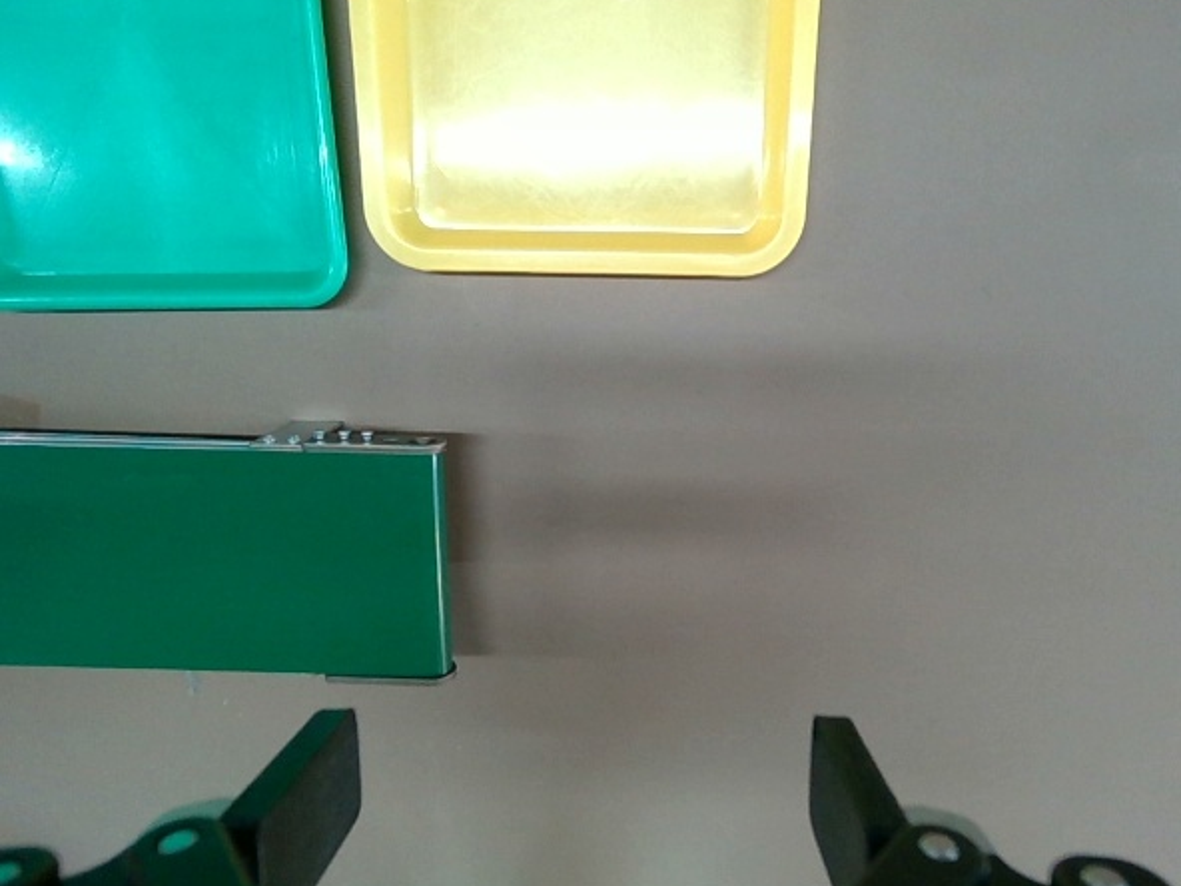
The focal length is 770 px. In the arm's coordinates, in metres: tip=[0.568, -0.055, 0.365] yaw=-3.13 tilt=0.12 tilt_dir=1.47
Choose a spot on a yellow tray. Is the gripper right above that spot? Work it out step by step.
Yellow tray: pixel (565, 120)
Where the gripper would land: (628, 414)
Error right in the picture ≈ -0.036 m
Error up in the picture ≈ 0.184 m
Picture right, in the arm's axes = (cos(yaw), sin(yaw)) = (cos(-3.13), sin(-3.13)) = (-1.000, -0.012)
Picture up, in the arm's axes = (-sin(yaw), cos(yaw)) = (0.012, -1.000)
Move = error right · picture right + error up · picture up = -0.036 · (-1.000, -0.012) + 0.184 · (0.012, -1.000) = (0.038, -0.184) m
Target = tip + move = (0.568, -0.055) + (0.038, -0.184) = (0.606, -0.239) m
Length of the move = √(0.038² + (-0.184)²) = 0.188 m
Lined up (within 0.02 m)? 0.188 ≥ 0.02, so no
